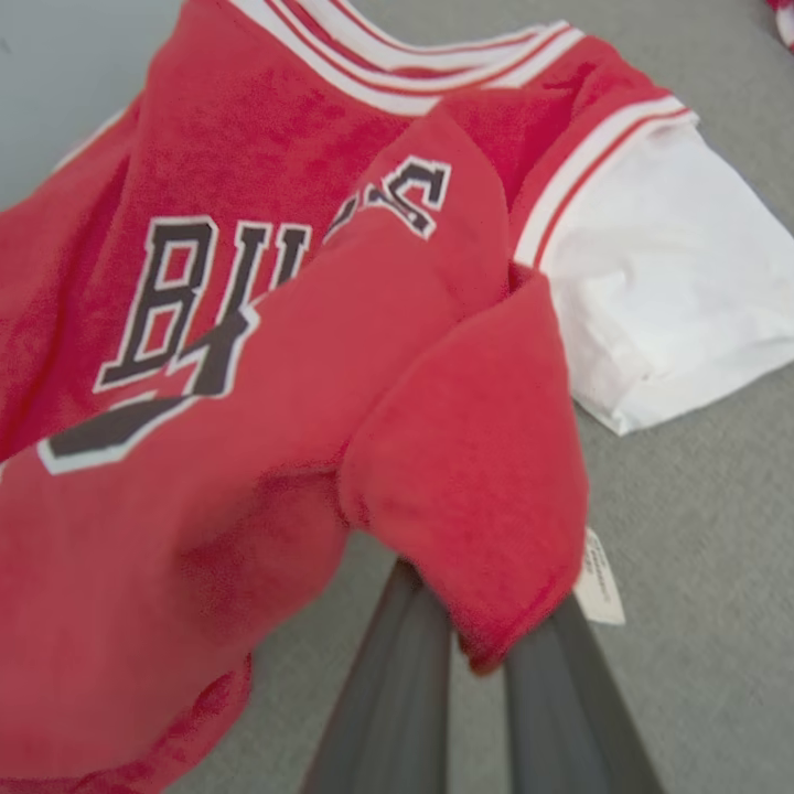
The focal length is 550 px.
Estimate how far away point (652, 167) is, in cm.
21.5
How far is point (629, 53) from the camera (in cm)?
26.9
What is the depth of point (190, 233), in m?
0.182
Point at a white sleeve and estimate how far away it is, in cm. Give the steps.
Pixel: (690, 293)
Edge pixels: (583, 183), (737, 389)
Size in pixels = √((737 − 583)² + (389 − 183)²) = 257 px
Physical size ≈ 9.7 cm
Depth = focal length × physical size / size in pixels = 550 × 9.7 / 257 = 20.8 cm
